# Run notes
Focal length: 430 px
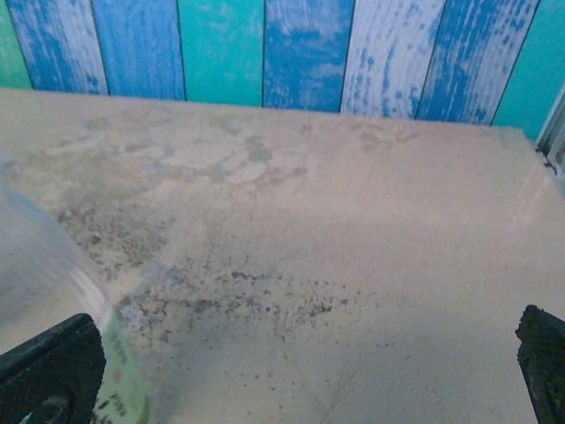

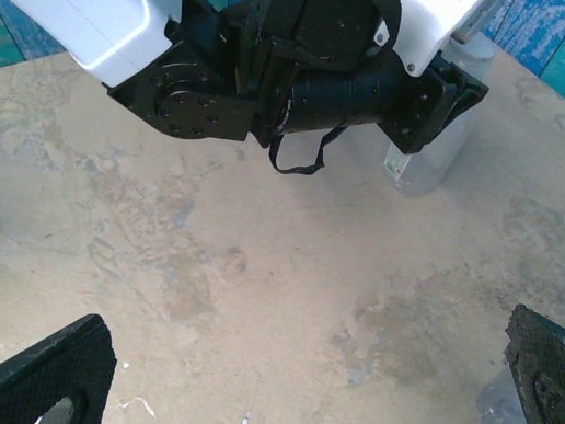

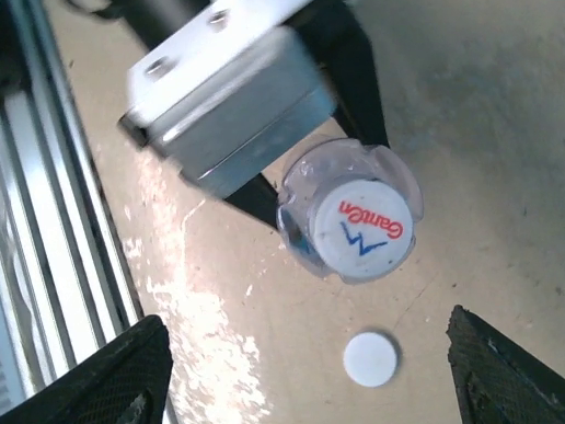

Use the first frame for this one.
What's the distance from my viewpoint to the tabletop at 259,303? Looks like 31 cm.
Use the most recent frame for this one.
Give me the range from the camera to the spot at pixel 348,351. It's 33 cm away.
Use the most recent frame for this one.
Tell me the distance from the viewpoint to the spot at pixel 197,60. Roughly 10 cm from the viewpoint.
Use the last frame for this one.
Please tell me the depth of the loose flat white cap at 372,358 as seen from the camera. The camera is 32 cm from the loose flat white cap at 372,358.
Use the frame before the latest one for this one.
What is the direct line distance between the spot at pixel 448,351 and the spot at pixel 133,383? About 26 cm.
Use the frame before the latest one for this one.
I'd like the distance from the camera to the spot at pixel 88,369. Roughly 9 cm from the viewpoint.
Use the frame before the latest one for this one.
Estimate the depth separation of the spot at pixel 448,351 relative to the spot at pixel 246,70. Something like 12 cm.
